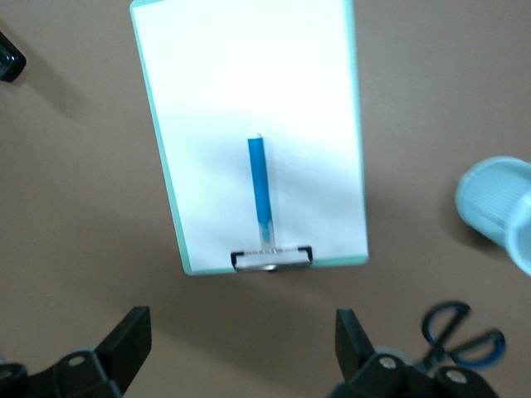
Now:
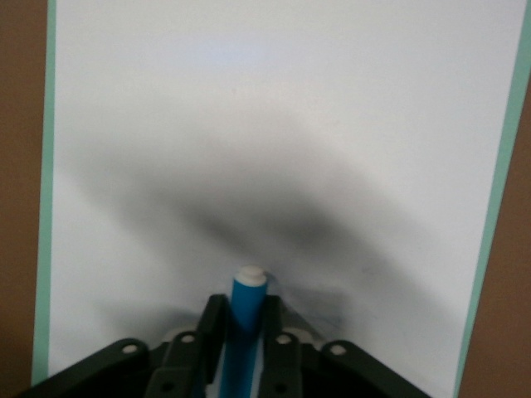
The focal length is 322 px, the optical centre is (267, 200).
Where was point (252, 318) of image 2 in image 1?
[257, 152]
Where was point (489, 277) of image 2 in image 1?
[361, 108]
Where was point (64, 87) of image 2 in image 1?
[151, 76]
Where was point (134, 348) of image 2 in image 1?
on the gripper
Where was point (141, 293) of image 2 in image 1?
[208, 159]
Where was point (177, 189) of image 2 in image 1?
[211, 107]
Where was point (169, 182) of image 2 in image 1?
[207, 105]
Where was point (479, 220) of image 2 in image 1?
[348, 82]
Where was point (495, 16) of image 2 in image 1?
out of view
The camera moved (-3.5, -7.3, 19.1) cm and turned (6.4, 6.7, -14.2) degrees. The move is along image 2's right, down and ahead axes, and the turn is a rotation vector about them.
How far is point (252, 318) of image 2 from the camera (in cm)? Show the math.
In image 1: (257, 152)
Lens distortion: small
Corrected for the turn = (257, 152) rotated by (-6.4, -6.7, 14.2) degrees = (227, 182)
Disparity in y = 182 - 318 = -136 px
Pixels from centre = 182 - 200 = -18 px
Depth = (focal length * move down - pixels from centre * move ahead) / disparity = (322 * (-7.3) - (-18) * 19.1) / (-136) = (-2350.6 - (-343.8)) / (-136) = -2006.8 / (-136) = 14.8 cm
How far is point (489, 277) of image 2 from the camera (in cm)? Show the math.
In image 1: (361, 108)
Lens distortion: small
Corrected for the turn = (361, 108) rotated by (-6.4, -6.7, 14.2) degrees = (334, 167)
Disparity in x = 334 - 489 = -155 px
Pixels from centre = 334 - 267 = 67 px
Depth = (focal length * move right - pixels from centre * move ahead) / disparity = (322 * (-3.5) - 67 * 19.1) / (-155) = (-1127 - 1279.7) / (-155) = -2406.7 / (-155) = 15.5 cm
